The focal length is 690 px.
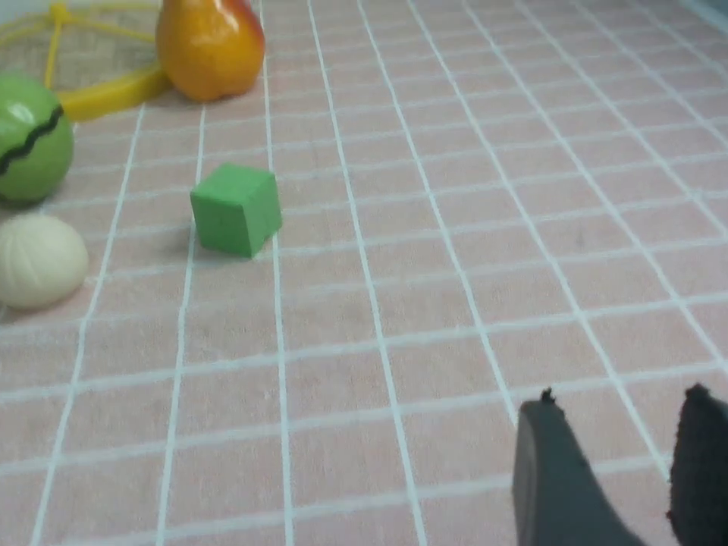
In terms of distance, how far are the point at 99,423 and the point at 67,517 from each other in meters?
0.045

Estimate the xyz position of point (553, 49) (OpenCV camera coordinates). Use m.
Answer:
(0.149, -0.175, 0.553)

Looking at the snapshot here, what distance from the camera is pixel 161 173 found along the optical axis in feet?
1.475

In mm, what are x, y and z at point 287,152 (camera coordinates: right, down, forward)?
(-51, -81, 462)

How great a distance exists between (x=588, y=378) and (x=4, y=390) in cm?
25.9

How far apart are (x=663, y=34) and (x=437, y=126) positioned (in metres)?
0.219

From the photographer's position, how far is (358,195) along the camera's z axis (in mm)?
417

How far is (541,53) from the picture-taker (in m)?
0.547

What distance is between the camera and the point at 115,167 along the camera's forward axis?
1.494 ft

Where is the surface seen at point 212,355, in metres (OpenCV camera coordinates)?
(-0.071, 0.038, 0.317)

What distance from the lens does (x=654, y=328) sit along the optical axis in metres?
0.319

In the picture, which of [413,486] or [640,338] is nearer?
[413,486]

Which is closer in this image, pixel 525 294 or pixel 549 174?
pixel 525 294

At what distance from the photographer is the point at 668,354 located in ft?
1.005

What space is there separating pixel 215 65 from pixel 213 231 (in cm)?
17.2

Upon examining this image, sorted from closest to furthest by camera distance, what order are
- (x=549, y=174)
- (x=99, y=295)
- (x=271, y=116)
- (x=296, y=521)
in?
(x=296, y=521)
(x=99, y=295)
(x=549, y=174)
(x=271, y=116)

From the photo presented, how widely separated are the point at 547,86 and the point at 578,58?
0.167 ft

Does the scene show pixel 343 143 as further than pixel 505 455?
Yes

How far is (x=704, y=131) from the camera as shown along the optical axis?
45.1 cm

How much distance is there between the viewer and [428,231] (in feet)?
1.261

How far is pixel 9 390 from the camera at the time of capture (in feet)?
1.005

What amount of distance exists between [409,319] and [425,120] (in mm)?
202

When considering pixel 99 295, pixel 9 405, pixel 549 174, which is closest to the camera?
pixel 9 405
